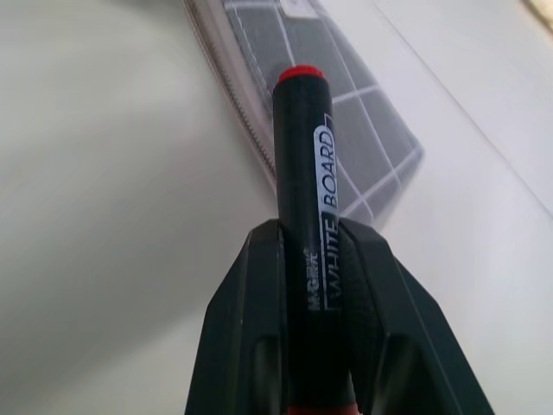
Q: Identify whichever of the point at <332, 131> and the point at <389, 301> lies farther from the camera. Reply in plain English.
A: Of the point at <332, 131> and the point at <389, 301>, the one sitting further away is the point at <332, 131>.
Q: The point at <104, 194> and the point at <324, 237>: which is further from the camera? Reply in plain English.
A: Between the point at <324, 237> and the point at <104, 194>, the one that lies farther from the camera is the point at <104, 194>.
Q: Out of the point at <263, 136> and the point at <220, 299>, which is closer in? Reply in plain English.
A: Of the point at <263, 136> and the point at <220, 299>, the shallower in depth is the point at <220, 299>.
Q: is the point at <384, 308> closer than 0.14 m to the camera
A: yep
